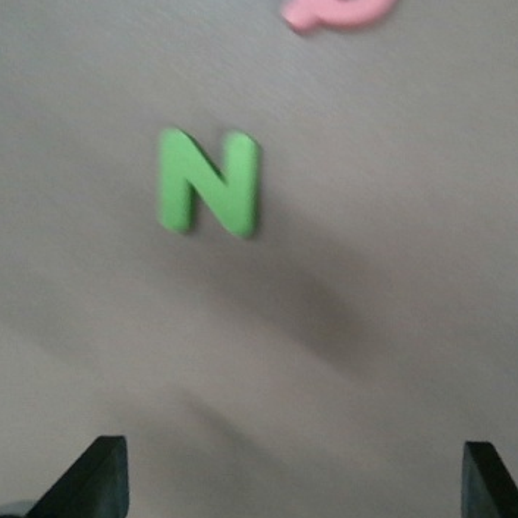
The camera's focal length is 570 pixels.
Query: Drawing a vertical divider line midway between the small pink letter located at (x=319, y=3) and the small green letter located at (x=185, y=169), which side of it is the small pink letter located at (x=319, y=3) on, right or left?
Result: right
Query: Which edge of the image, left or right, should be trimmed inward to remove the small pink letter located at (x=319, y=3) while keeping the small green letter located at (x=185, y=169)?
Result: right
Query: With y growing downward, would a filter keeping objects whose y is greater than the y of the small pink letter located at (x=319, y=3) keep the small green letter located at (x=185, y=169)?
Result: yes
